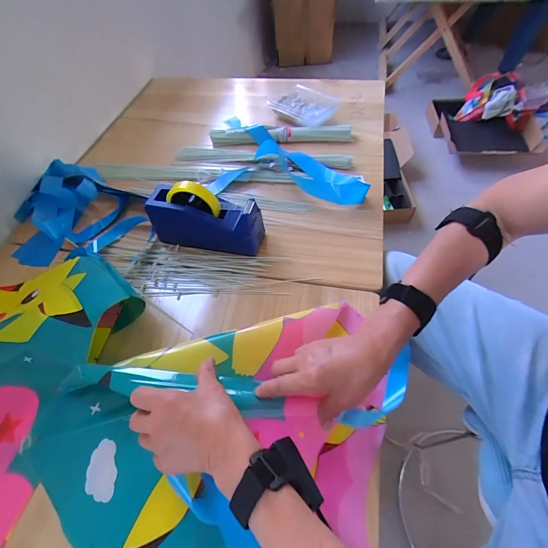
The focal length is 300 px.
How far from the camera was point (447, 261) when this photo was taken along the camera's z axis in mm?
335

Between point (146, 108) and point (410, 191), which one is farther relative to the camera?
point (410, 191)

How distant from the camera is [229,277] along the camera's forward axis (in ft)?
1.82

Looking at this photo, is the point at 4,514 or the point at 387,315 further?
the point at 4,514

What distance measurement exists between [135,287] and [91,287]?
0.08 metres

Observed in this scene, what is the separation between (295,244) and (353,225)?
0.407 feet

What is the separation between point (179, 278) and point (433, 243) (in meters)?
0.42

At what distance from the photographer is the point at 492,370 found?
1.435 ft

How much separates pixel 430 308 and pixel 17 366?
22.45 inches

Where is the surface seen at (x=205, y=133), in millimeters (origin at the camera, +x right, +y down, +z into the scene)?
(-192, -395, 856)

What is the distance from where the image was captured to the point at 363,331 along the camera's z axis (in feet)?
1.14

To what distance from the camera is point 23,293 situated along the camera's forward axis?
53.9 cm

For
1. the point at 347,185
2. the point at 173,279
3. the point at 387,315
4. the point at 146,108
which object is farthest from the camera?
the point at 146,108

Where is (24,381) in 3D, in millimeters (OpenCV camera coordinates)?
(-373, 160, 453)

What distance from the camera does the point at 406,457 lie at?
0.78 m

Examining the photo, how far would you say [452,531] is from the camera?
71.8cm

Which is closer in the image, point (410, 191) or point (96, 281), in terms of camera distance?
point (96, 281)

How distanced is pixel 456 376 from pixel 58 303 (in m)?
0.62

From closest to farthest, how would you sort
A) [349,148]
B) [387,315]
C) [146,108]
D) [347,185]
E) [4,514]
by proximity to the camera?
[387,315] < [4,514] < [347,185] < [349,148] < [146,108]

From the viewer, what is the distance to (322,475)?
0.37 meters

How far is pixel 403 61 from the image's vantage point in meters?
1.68

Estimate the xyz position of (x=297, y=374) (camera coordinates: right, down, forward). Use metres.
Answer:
(0.026, 0.112, 0.336)

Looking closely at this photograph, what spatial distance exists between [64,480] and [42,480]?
0.096ft
